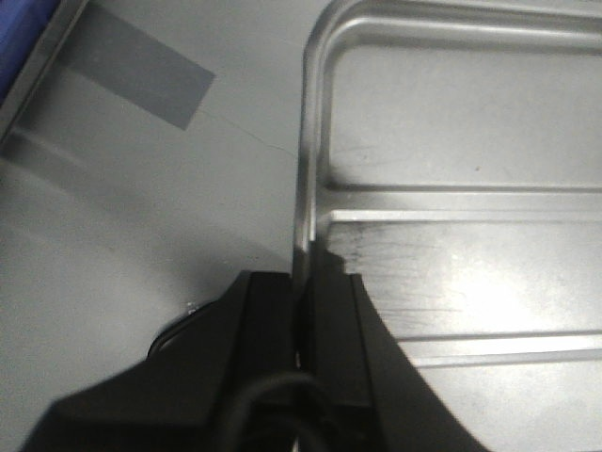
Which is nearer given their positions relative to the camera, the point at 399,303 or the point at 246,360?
the point at 246,360

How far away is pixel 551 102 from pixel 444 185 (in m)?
0.046

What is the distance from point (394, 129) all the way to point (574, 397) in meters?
0.129

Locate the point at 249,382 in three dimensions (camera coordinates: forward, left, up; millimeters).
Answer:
(76, 7, -29)

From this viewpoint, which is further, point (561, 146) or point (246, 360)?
point (561, 146)

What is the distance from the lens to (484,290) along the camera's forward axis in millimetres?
160

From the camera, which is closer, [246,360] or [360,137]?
[246,360]

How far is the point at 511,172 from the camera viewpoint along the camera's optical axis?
0.515ft

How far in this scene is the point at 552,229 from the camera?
0.161m

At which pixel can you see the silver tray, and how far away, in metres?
(471, 141), 0.155 metres

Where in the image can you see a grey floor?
[141, 187]

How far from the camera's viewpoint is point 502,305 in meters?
0.162

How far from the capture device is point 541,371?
0.174m

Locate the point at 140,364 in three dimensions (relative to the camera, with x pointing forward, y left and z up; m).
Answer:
(0.071, 0.023, -0.024)

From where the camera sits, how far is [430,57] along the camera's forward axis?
0.491 ft

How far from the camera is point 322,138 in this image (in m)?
0.147

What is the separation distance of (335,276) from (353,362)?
0.032 meters

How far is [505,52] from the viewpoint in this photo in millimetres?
154

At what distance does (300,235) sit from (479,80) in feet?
0.262
